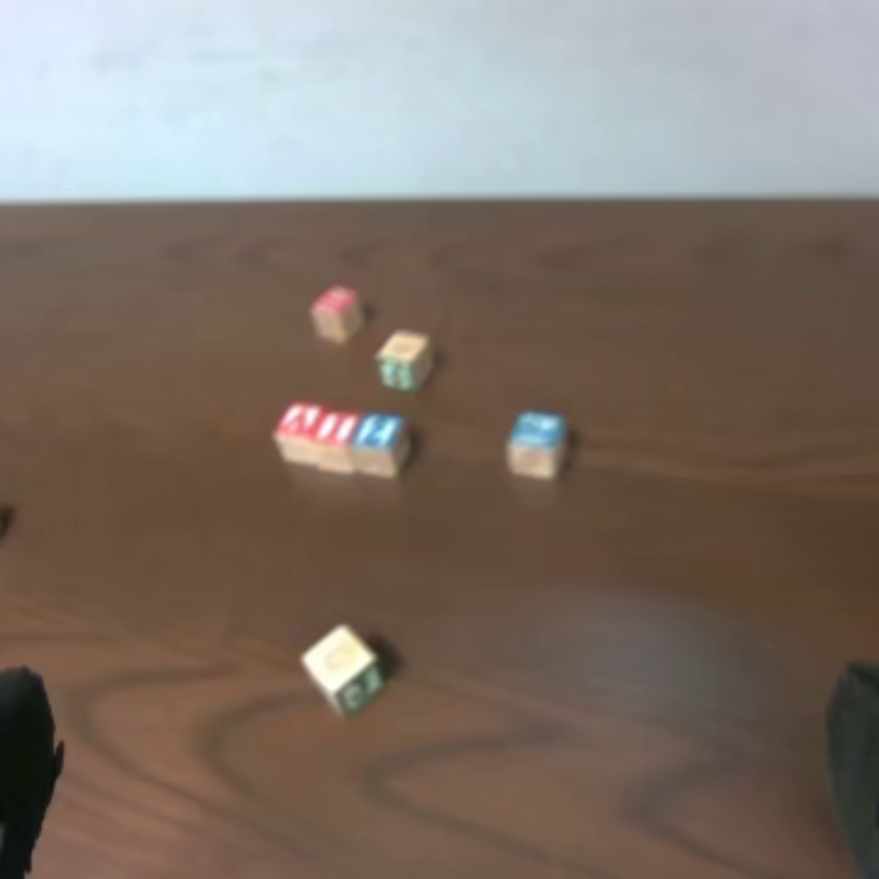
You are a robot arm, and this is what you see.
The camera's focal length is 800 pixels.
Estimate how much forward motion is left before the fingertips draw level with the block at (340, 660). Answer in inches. Estimated 10.7 in.
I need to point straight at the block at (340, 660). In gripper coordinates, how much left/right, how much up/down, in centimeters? Move the gripper 4.9 cm left and 22.0 cm down.
